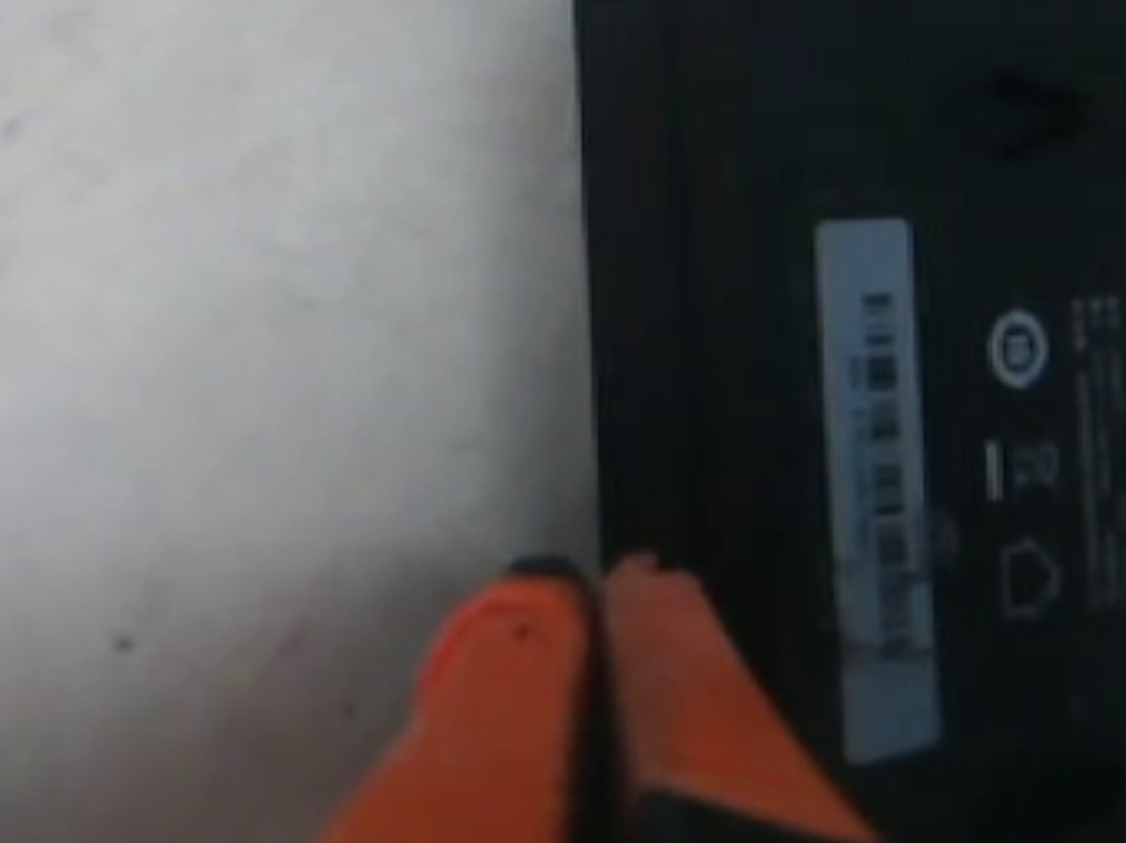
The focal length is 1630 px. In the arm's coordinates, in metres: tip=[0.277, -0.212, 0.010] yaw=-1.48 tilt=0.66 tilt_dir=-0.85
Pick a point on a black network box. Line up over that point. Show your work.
Black network box: pixel (991, 184)
Spot straight below the gripper: (523, 642)
Offset right in the image ≈ 0.029 m
Offset up in the image ≈ 0.036 m
Image right, in the arm's axes = (cos(yaw), sin(yaw)) = (cos(-1.48), sin(-1.48)) = (0.091, -0.996)
Image up, in the arm's axes = (-sin(yaw), cos(yaw)) = (0.996, 0.091)
Move = offset right × image right + offset up × image up = 0.029 × (0.091, -0.996) + 0.036 × (0.996, 0.091) = (0.038, -0.026) m
New position = tip + move = (0.277, -0.212) + (0.038, -0.026) = (0.315, -0.238) m
Distance to move = √(0.038² + (-0.026)²) = 0.046 m
Lined up already (within 0.02 m)? 0.046 ≥ 0.02, so no
